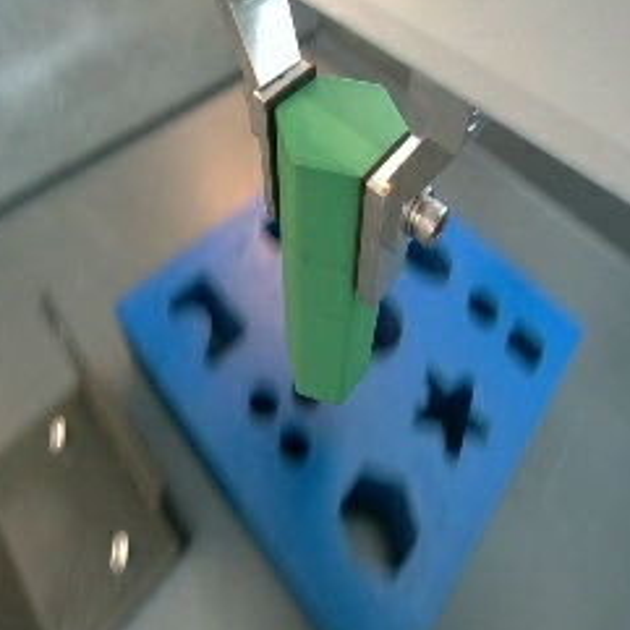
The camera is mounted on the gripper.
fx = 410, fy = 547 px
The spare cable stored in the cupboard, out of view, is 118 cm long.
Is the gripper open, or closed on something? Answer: Closed on a green prism
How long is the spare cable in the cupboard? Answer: The spare cable is 118 cm long.
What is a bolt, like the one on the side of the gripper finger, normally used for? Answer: A bolt is normally used to fasten parts together.
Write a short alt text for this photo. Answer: A robot gripper holds a green prism above a blue board with variously shaped holes.
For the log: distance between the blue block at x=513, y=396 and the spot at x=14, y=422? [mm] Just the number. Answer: 331
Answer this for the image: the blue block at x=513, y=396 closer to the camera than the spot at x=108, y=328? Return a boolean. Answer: True
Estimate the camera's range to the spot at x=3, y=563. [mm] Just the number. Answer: 226
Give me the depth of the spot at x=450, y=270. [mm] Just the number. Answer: 303
